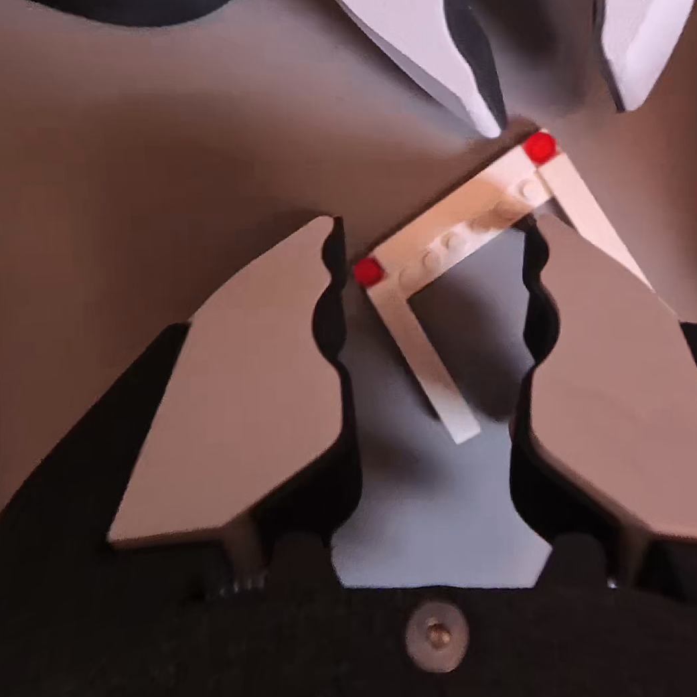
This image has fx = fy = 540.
quick q: the surface at (29, 513) under 20 centimeters from the cam? Yes
quick q: the surface at (118, 274) under 9 centimeters from the cam? No
quick q: the surface at (66, 454) under 10 centimeters from the cam? Yes
quick q: the surface at (381, 483) under 28 centimeters from the cam? Yes
quick q: the surface at (507, 294) under 30 centimeters from the cam? Yes
